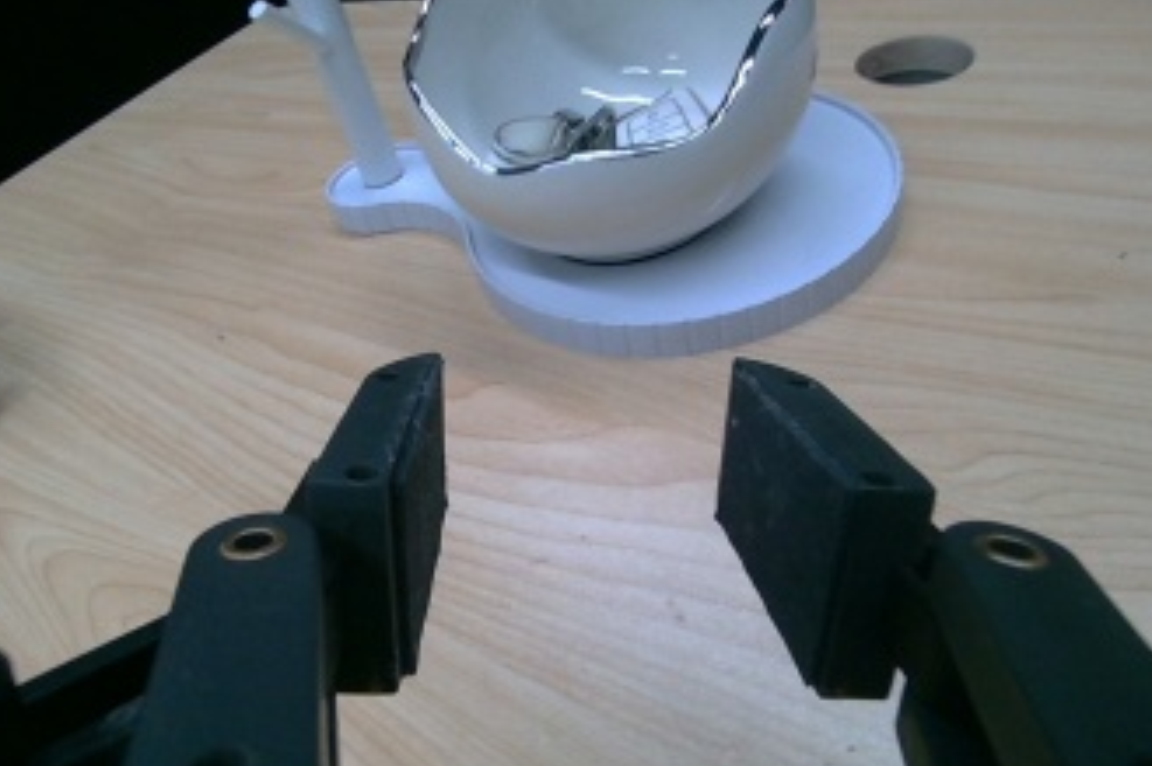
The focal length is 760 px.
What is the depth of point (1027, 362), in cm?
22.0
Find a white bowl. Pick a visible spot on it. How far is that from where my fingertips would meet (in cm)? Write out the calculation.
Where the fingertips would meet: at (584, 435), depth ≈ 11.2 cm
White bowl: at (611, 85), depth ≈ 31.1 cm
Forward = object depth − fingertip depth = 31.1 − 11.2 = 19.9 cm
Right of the fingertips ≈ 2.7 cm
Down from the fingertips ≈ -13.2 cm
Total distance = √(forward² + right² + down²) = √(19.9² + 2.7² + (-13.2)²) = 24.0 cm
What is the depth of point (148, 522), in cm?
26.4
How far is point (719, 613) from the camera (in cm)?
19.1
